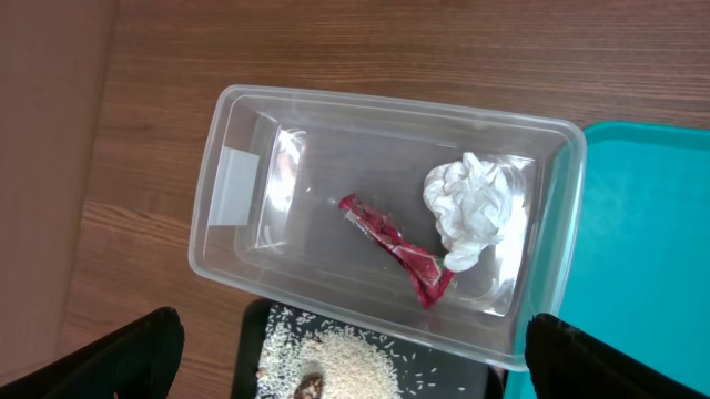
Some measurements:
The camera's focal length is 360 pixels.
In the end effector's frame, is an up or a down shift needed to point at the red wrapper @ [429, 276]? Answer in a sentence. Move the gripper down.
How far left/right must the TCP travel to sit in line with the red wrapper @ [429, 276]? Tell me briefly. Looks like 7.2 cm right.
